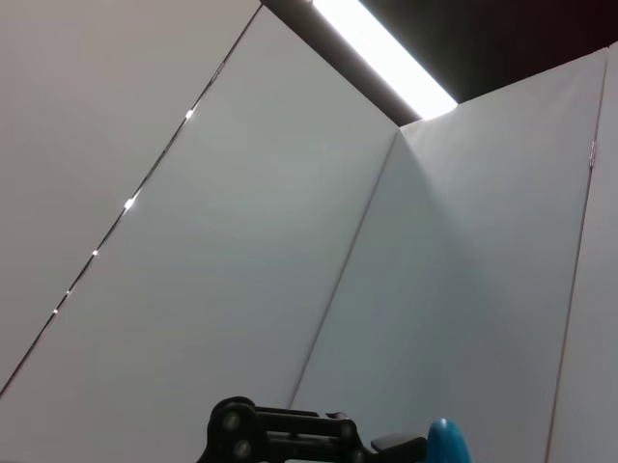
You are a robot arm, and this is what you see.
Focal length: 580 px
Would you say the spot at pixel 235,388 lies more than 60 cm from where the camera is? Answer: Yes
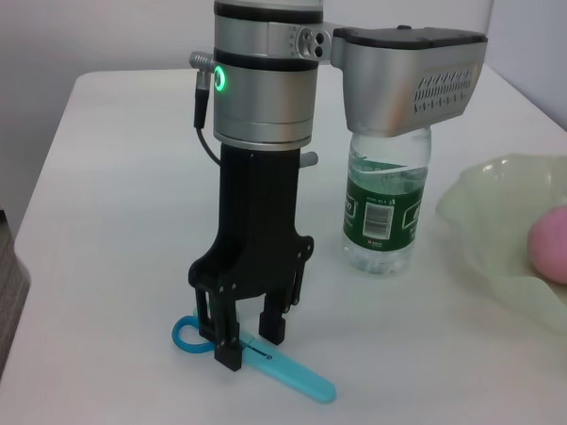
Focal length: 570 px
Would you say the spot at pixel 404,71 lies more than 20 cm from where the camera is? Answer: Yes
